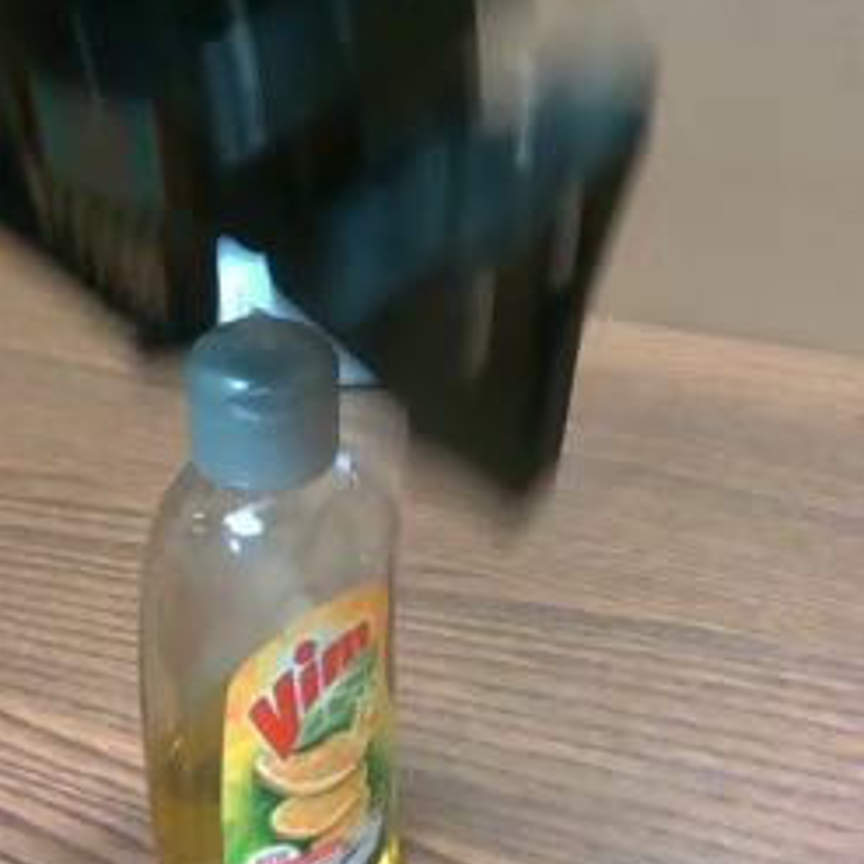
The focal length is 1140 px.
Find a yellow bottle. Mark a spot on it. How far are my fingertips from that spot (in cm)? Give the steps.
Where the fingertips would meet: at (375, 746), depth ≈ 9.5 cm
Yellow bottle: at (267, 592), depth ≈ 22.8 cm
Forward = object depth − fingertip depth = 22.8 − 9.5 = 13.3 cm
Right of the fingertips ≈ -2.2 cm
Down from the fingertips ≈ 1.8 cm
Total distance = √(forward² + right² + down²) = √(13.3² + (-2.2)² + 1.8²) = 13.6 cm
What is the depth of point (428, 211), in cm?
15.2
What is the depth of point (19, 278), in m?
0.690
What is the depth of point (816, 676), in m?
0.375
